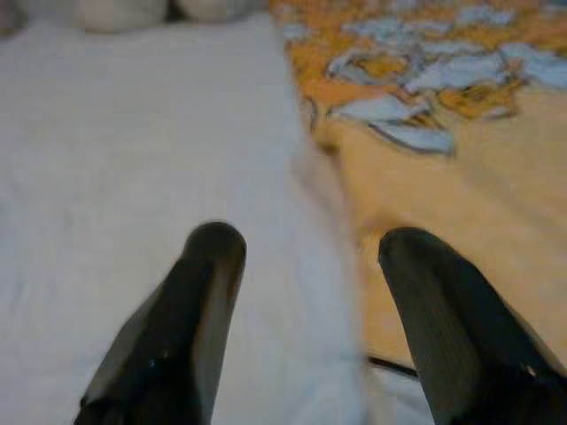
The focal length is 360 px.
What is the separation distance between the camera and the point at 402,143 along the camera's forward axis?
0.31 m

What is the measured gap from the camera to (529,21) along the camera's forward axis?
0.80 m

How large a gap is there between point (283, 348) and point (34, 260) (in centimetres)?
23.5

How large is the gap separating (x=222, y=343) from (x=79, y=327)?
0.753 feet

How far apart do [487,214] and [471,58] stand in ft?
1.55

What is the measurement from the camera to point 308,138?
1.494 ft

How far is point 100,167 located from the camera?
0.43 m

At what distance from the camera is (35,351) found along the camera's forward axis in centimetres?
25.3

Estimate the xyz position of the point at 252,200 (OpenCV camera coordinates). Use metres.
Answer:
(-0.036, -0.013, 0.368)

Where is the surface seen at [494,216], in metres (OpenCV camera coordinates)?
(0.161, 0.002, 0.278)

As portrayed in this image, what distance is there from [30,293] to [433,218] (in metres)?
0.32

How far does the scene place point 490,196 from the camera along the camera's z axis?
292mm

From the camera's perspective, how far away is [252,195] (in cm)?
37.4

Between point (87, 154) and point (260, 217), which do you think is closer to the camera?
point (260, 217)

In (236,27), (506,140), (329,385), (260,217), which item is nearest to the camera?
(329,385)

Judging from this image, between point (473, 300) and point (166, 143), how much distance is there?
0.46 metres

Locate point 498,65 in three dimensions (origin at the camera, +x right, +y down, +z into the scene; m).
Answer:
(0.349, -0.244, 0.591)

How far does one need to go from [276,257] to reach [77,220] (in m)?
0.21

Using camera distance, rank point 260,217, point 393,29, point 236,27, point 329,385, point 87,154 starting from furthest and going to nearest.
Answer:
1. point 236,27
2. point 393,29
3. point 87,154
4. point 260,217
5. point 329,385

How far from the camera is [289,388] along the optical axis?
23.3cm

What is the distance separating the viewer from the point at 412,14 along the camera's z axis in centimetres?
91.5

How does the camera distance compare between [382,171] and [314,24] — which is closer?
[382,171]

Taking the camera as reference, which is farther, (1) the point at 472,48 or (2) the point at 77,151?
(1) the point at 472,48
